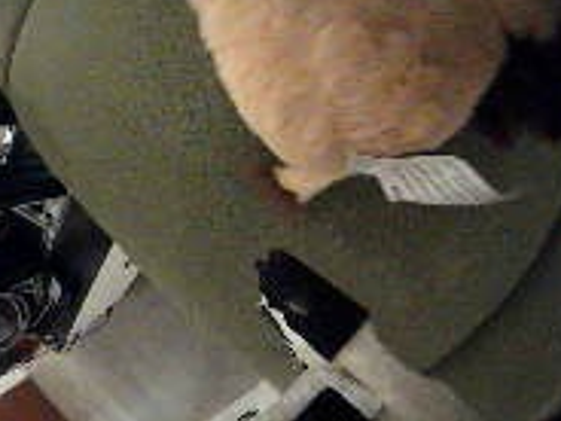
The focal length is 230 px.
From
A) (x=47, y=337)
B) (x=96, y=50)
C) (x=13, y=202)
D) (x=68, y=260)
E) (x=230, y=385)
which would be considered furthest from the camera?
(x=230, y=385)

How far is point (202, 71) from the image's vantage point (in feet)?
0.350

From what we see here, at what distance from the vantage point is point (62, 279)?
12.27 inches

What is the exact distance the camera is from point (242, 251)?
134 mm

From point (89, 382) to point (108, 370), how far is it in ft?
1.565

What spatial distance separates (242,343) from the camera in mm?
156

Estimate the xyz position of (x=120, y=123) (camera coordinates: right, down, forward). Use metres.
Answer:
(-0.105, -0.060, 0.121)

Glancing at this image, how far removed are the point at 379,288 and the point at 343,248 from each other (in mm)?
34

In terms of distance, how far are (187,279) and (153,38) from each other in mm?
164

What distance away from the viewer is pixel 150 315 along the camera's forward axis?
74.3 cm

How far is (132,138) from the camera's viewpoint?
12.3 centimetres

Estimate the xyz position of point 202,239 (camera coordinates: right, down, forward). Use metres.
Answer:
(-0.047, 0.019, 0.136)

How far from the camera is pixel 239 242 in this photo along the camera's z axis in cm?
13.2

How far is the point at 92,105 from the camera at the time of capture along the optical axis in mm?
120

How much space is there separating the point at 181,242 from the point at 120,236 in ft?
0.212

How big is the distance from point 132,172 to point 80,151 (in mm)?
64

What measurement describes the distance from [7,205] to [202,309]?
0.984ft

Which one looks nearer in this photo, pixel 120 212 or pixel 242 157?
pixel 242 157

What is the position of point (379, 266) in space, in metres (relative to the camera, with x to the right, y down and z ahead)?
(0.055, 0.031, 0.126)

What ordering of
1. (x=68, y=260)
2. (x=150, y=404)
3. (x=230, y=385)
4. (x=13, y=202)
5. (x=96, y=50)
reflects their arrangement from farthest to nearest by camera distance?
(x=150, y=404) > (x=230, y=385) > (x=68, y=260) > (x=13, y=202) > (x=96, y=50)

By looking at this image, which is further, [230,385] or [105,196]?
[230,385]

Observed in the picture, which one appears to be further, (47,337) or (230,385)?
(230,385)

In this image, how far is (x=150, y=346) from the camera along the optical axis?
0.788m
